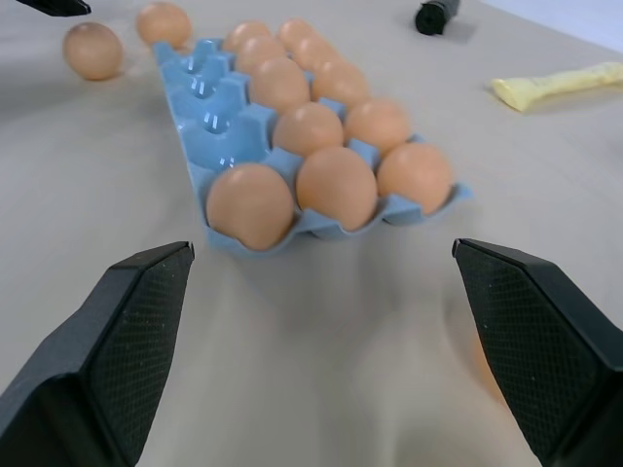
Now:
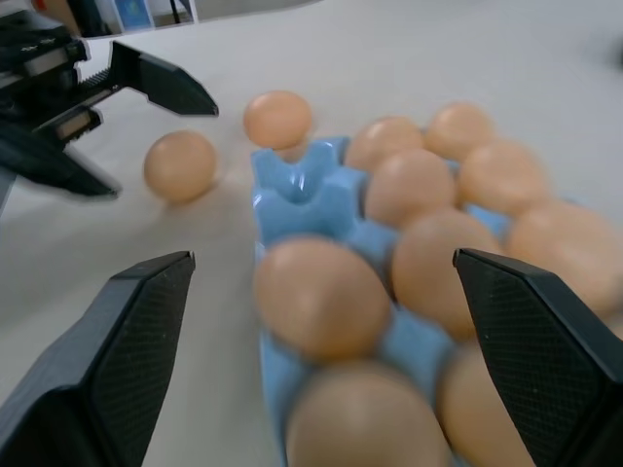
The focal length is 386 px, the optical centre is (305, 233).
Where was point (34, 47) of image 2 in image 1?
out of view
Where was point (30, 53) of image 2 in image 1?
out of view
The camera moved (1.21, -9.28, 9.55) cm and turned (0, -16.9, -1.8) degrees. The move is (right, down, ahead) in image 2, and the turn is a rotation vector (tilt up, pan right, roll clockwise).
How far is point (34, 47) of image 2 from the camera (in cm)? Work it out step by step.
Match in image 1: out of view, so can't triangulate
Depth ≈ 18.1 cm
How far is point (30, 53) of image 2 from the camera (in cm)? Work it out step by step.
Match in image 1: out of view, so can't triangulate
Depth ≈ 18.0 cm
